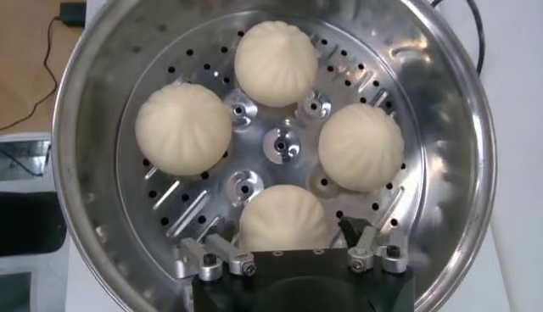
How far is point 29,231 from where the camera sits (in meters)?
0.73

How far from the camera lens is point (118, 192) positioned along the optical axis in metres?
0.22

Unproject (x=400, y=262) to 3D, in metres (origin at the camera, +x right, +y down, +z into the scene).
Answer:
(0.066, 0.053, 0.144)

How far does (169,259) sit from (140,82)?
6.05 inches

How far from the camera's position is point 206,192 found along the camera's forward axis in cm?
24.1

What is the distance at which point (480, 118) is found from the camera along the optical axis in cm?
20.1

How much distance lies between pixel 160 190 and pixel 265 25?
16.3 centimetres

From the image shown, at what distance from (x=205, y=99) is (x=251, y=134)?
5.7 cm

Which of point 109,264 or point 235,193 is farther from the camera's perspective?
point 235,193

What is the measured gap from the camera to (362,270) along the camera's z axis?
0.14m

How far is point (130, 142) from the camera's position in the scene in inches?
9.23

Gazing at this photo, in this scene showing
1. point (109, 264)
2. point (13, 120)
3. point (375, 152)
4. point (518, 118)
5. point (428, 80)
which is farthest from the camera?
point (13, 120)

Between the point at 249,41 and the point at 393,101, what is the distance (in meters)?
0.15

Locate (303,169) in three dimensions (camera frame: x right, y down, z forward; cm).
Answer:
(2.7, 0.8, 25.3)

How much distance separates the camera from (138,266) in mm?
190

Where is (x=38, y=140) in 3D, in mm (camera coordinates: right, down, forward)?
(-719, -64, 845)

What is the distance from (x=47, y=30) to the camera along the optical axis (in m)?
1.13

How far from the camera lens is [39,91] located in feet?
3.51

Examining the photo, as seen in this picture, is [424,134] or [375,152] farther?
[424,134]

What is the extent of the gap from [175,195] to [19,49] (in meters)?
1.35

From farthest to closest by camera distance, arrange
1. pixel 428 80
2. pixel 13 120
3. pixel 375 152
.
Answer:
pixel 13 120 > pixel 428 80 > pixel 375 152

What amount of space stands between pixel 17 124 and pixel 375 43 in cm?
129.8

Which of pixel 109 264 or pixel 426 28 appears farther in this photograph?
pixel 426 28
